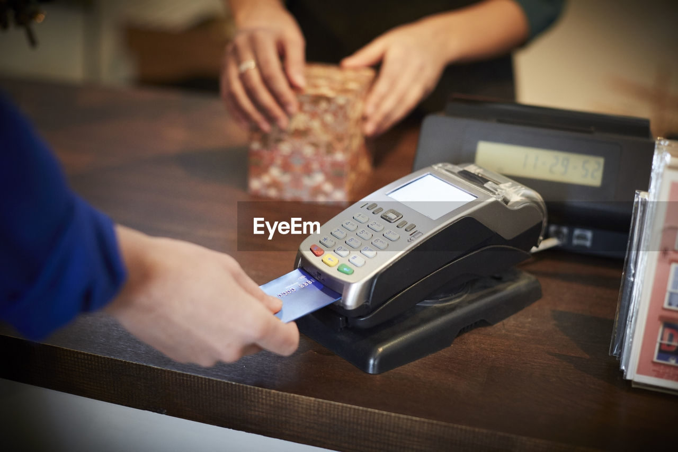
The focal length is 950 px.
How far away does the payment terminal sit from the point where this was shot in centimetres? 62.1 cm
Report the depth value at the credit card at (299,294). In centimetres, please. 61.9 cm
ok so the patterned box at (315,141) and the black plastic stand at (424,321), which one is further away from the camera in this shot the patterned box
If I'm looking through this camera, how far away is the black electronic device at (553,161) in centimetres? 77.3 cm
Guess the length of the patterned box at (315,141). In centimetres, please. 14.4 cm
